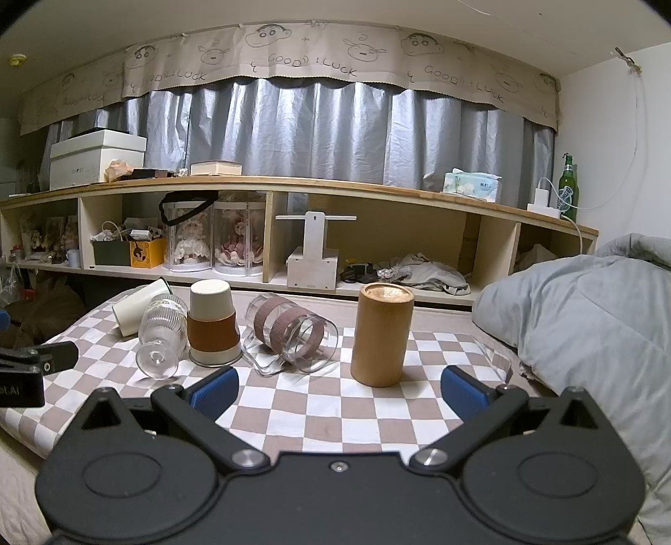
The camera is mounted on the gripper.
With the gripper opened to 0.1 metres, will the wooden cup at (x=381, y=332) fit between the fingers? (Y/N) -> Y.
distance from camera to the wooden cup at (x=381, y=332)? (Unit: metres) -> 0.368 metres.
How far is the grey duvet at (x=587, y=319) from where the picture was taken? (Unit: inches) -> 17.0 inches.
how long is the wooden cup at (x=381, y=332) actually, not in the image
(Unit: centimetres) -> 13.4 centimetres.
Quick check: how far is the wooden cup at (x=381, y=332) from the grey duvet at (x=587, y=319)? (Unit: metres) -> 0.402 metres.
